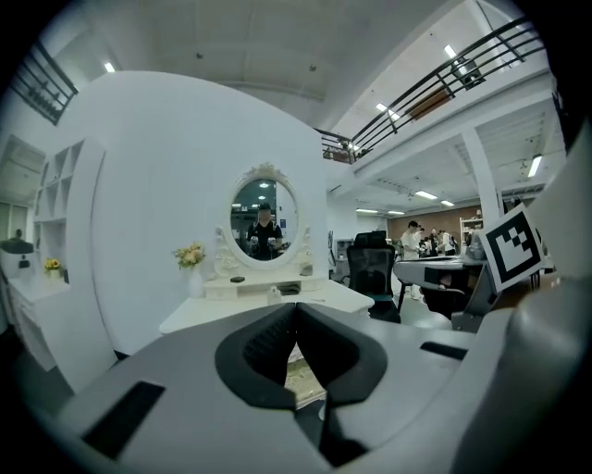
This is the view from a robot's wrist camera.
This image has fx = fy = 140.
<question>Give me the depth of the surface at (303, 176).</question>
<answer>41.0 inches</answer>
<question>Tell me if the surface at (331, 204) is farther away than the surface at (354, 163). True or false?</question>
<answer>true</answer>
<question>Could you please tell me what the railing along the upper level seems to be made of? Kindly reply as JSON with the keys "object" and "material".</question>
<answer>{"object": "upper-level railing", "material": "metal"}</answer>
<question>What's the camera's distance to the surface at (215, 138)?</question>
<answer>32.5 inches</answer>
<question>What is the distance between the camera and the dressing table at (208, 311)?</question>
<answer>22.1 inches</answer>
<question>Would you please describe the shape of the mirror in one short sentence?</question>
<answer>The mirror is an upright oval.</answer>
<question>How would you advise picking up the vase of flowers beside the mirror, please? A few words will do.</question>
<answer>Grip the vase gently, keeping it upright.</answer>
